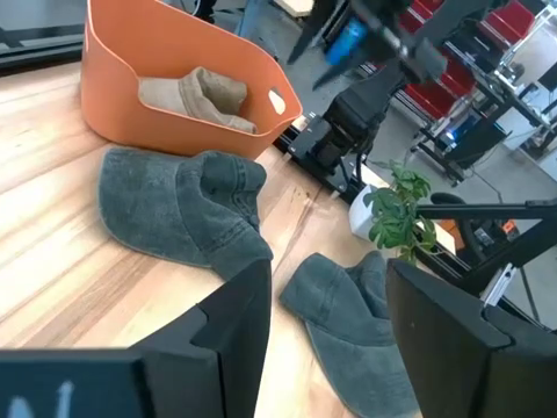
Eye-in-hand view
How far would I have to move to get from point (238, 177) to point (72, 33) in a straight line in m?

2.151 m

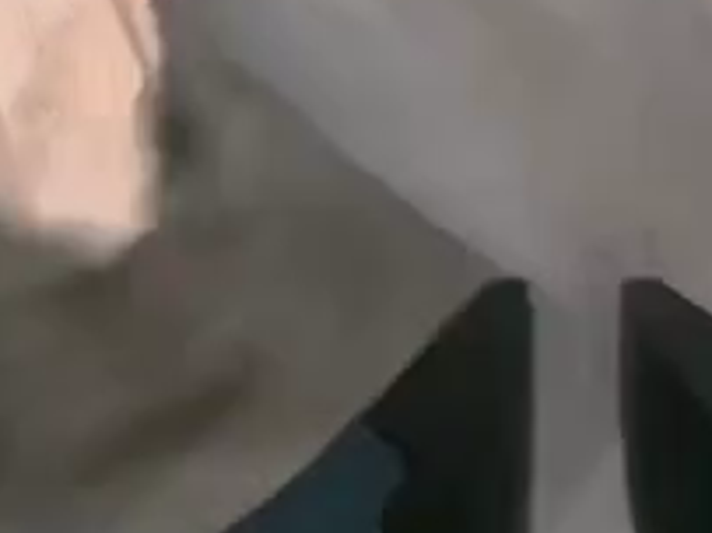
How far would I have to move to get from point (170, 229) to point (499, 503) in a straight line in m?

0.263 m

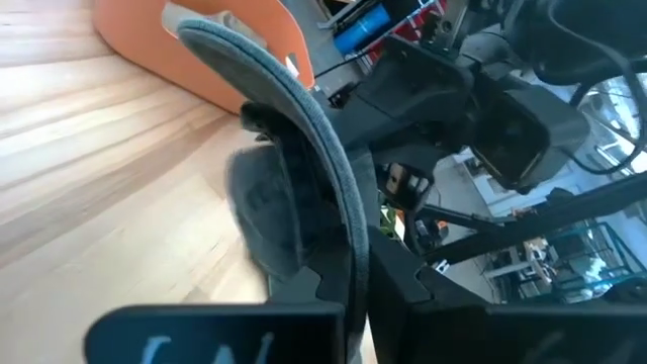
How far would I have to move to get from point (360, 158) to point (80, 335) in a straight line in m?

0.246 m

